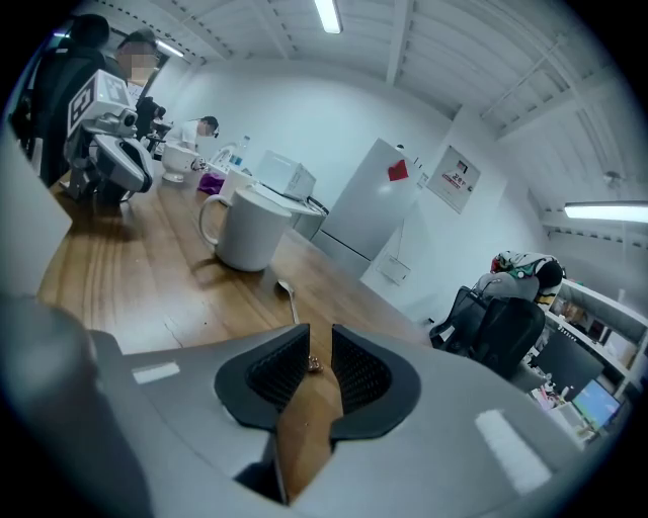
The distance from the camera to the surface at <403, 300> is 1.4 m.
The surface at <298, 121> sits 1.5 m from the camera.
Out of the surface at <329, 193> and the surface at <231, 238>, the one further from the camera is the surface at <329, 193>.
